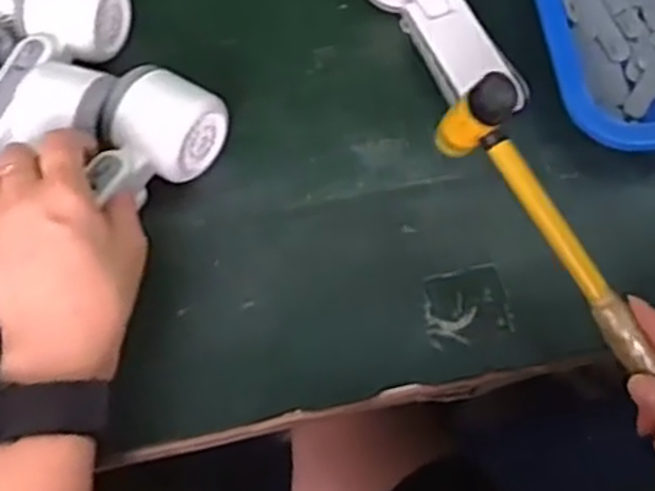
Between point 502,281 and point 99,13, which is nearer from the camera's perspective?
point 502,281

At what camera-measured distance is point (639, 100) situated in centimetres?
53.7

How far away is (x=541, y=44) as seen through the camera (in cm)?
53.9

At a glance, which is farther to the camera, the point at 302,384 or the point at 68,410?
the point at 302,384

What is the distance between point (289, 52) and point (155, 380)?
243 mm

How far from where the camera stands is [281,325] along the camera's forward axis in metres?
0.494

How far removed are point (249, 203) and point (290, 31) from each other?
143 millimetres

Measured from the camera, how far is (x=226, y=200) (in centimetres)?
53.0

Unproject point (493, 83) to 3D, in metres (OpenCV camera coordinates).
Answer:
(0.083, -0.081, 0.406)

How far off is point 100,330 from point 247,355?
0.095m

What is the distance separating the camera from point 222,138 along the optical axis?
1.740 feet

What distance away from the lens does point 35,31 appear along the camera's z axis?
55.6 cm

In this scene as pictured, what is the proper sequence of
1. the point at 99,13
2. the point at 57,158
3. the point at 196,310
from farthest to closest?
the point at 99,13
the point at 196,310
the point at 57,158

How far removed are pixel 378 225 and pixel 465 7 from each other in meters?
0.171

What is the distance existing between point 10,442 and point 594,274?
0.289m

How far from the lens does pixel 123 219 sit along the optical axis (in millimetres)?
470

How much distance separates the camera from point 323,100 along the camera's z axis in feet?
1.827

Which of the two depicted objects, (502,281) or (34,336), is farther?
(502,281)

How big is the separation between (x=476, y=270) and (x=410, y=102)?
0.130m

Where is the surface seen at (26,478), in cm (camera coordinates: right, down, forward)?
(-13.0, 10.2, 38.9)

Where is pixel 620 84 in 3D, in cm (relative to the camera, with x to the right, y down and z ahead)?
(20.1, -11.1, 54.6)

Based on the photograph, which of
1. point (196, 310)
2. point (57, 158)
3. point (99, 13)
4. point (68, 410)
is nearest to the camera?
point (68, 410)

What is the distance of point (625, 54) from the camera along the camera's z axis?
1.823ft
